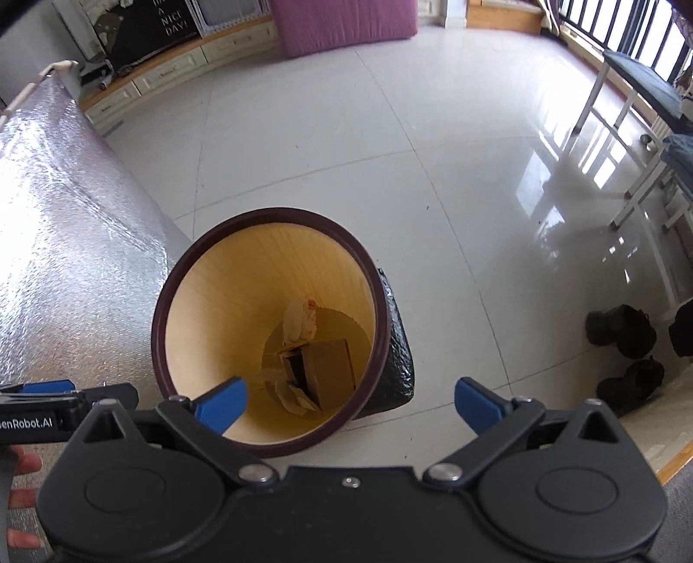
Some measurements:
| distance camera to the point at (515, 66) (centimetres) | 119.8 |
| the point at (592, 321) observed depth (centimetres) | 73.5 |
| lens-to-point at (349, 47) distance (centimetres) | 132.5 |
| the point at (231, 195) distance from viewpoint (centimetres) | 101.7 |
